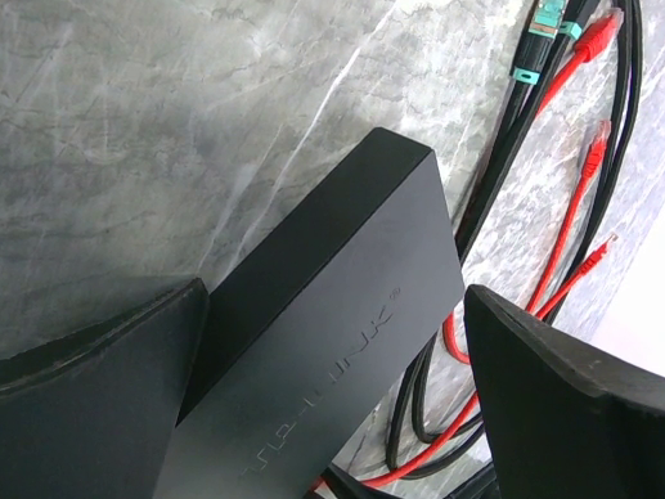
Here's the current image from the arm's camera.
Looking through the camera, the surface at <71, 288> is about 12.5 cm away.
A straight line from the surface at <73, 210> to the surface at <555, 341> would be 10.8 cm long.
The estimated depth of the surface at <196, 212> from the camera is 14.1 cm.
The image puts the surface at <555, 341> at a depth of 9.7 cm.
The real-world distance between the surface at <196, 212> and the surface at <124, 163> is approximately 2.6 cm.
